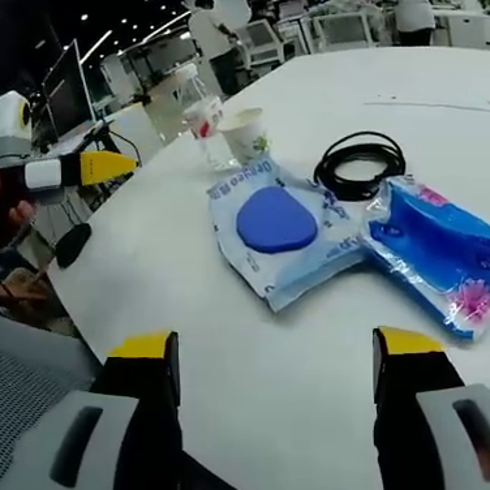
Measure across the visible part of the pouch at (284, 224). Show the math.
Physical size: about 13.0 cm
Edges: (227, 260), (332, 195)
Size in the image = sqrt((332 - 227)^2 + (260 - 195)^2) = 123 px
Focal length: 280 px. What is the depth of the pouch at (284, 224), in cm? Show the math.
Depth = focal length * physical size / size in the image = 280 * 13.0 / 123 = 29.6 cm
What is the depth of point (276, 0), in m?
2.747
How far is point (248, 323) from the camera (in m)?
0.218
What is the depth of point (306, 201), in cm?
30.4
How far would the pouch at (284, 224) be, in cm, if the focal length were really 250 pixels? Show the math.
Depth = focal length * physical size / size in the image = 250 * 13.0 / 123 = 26.4 cm
